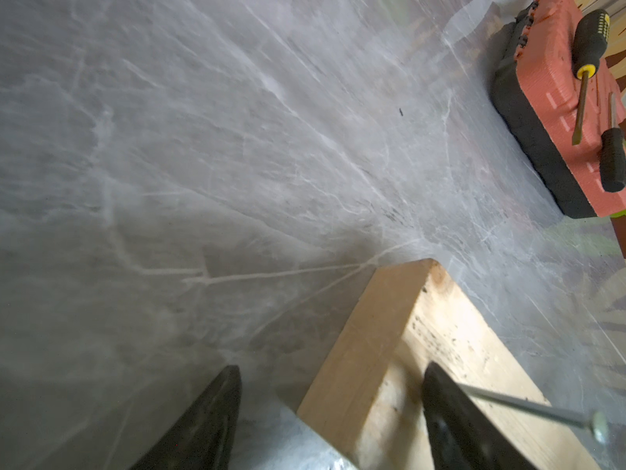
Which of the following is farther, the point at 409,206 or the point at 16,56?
the point at 409,206

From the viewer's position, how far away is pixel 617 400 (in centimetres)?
26.7

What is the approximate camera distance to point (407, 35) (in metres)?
0.22

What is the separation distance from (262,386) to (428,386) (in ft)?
0.21

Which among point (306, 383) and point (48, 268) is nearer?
point (48, 268)

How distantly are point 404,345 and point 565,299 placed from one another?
28.3cm

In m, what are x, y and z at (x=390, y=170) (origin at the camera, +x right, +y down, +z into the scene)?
(0.052, -0.040, 0.172)

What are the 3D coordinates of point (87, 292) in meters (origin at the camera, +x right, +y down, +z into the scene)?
(-0.073, 0.017, 0.090)

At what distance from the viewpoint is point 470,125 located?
0.783 ft

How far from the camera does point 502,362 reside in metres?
0.12

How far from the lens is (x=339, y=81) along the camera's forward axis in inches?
6.56

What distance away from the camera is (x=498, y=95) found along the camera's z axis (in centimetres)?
26.2

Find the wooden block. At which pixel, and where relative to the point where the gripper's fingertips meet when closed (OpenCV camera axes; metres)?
[381, 366], offset (0.019, -0.005, -0.002)

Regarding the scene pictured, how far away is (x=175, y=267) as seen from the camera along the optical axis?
0.10 m

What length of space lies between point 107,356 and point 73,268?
29 mm

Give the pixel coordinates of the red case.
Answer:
(552, 118)

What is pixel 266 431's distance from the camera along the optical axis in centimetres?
10.6

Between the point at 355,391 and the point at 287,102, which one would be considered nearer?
the point at 355,391

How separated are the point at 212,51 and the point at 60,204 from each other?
0.09 m
